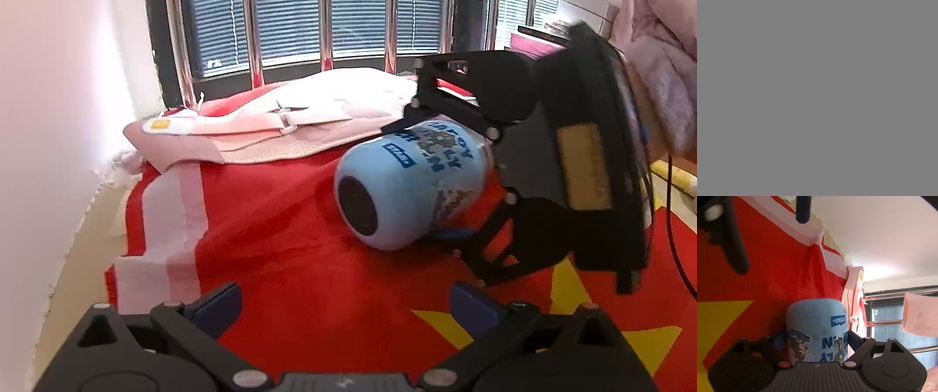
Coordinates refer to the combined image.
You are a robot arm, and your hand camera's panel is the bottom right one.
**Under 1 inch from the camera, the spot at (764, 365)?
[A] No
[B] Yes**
[A]

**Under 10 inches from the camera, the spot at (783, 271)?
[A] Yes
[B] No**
[A]

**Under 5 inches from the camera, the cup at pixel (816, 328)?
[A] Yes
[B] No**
[A]

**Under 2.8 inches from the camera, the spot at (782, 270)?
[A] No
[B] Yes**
[A]

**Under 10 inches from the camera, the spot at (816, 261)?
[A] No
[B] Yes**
[B]

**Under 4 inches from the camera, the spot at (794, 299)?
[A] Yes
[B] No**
[B]

